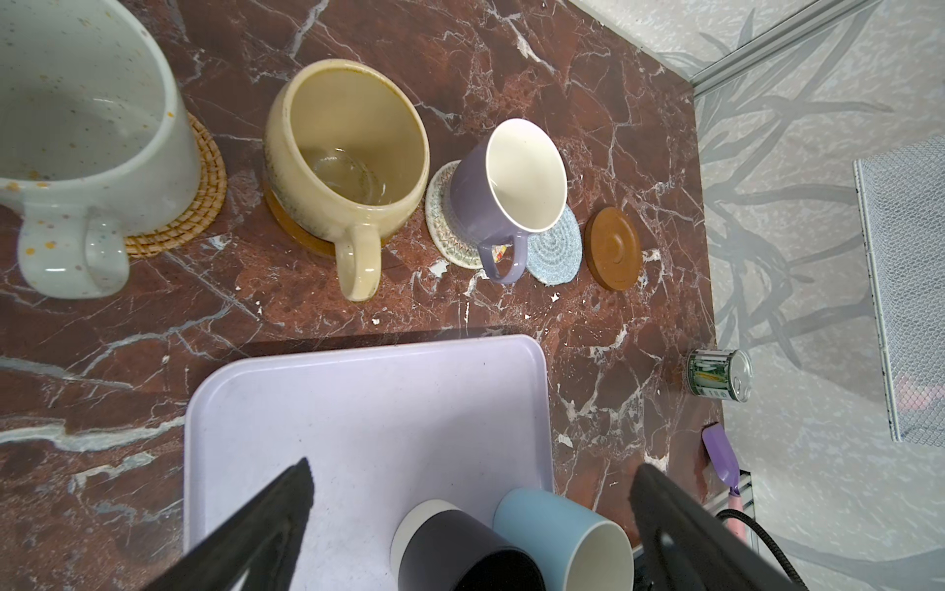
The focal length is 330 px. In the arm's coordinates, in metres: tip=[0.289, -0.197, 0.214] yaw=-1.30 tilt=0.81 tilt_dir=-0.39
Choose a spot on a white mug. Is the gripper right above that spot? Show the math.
White mug: pixel (87, 129)
Going straight down, the gripper lands at: (334, 394)
Offset right in the image ≈ -0.147 m
Offset up in the image ≈ 0.154 m
Image right, in the arm's axes = (cos(yaw), sin(yaw)) = (cos(-1.30), sin(-1.30)) = (0.267, -0.964)
Image up, in the arm's axes = (-sin(yaw), cos(yaw)) = (0.964, 0.267)
Move = offset right × image right + offset up × image up = -0.147 × (0.267, -0.964) + 0.154 × (0.964, 0.267) = (0.109, 0.183) m
Goal = tip + move = (0.289, -0.197) + (0.109, 0.183) = (0.398, -0.014) m
Distance to move = √(0.109² + 0.183²) = 0.213 m
Lined up (within 0.02 m)? 0.213 ≥ 0.02, so no
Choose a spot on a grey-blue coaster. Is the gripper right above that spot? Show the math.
Grey-blue coaster: pixel (557, 257)
Going straight down, the gripper lands at: (334, 394)
Offset right in the image ≈ 0.245 m
Offset up in the image ≈ 0.133 m
Image right, in the arm's axes = (cos(yaw), sin(yaw)) = (cos(-1.30), sin(-1.30)) = (0.267, -0.964)
Image up, in the arm's axes = (-sin(yaw), cos(yaw)) = (0.964, 0.267)
Move = offset right × image right + offset up × image up = 0.245 × (0.267, -0.964) + 0.133 × (0.964, 0.267) = (0.194, -0.201) m
Goal = tip + move = (0.289, -0.197) + (0.194, -0.201) = (0.483, -0.398) m
Distance to move = √(0.194² + (-0.201)²) = 0.279 m
Lined up (within 0.02 m)? 0.279 ≥ 0.02, so no
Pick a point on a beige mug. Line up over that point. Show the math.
Beige mug: pixel (348, 153)
Going straight down, the gripper lands at: (334, 394)
Offset right in the image ≈ -0.003 m
Offset up in the image ≈ 0.181 m
Image right, in the arm's axes = (cos(yaw), sin(yaw)) = (cos(-1.30), sin(-1.30)) = (0.267, -0.964)
Image up, in the arm's axes = (-sin(yaw), cos(yaw)) = (0.964, 0.267)
Move = offset right × image right + offset up × image up = -0.003 × (0.267, -0.964) + 0.181 × (0.964, 0.267) = (0.174, 0.051) m
Goal = tip + move = (0.289, -0.197) + (0.174, 0.051) = (0.463, -0.146) m
Distance to move = √(0.174² + 0.051²) = 0.181 m
Lined up before the move (within 0.02 m)? 0.181 ≥ 0.02, so no
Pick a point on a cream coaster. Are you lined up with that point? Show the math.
Cream coaster: pixel (439, 222)
Going straight down, the gripper lands at: (334, 394)
Offset right in the image ≈ 0.087 m
Offset up in the image ≈ 0.146 m
Image right, in the arm's axes = (cos(yaw), sin(yaw)) = (cos(-1.30), sin(-1.30)) = (0.267, -0.964)
Image up, in the arm's axes = (-sin(yaw), cos(yaw)) = (0.964, 0.267)
Move = offset right × image right + offset up × image up = 0.087 × (0.267, -0.964) + 0.146 × (0.964, 0.267) = (0.164, -0.045) m
Goal = tip + move = (0.289, -0.197) + (0.164, -0.045) = (0.453, -0.242) m
Distance to move = √(0.164² + (-0.045)²) = 0.170 m
Lined up (within 0.02 m)? 0.170 ≥ 0.02, so no
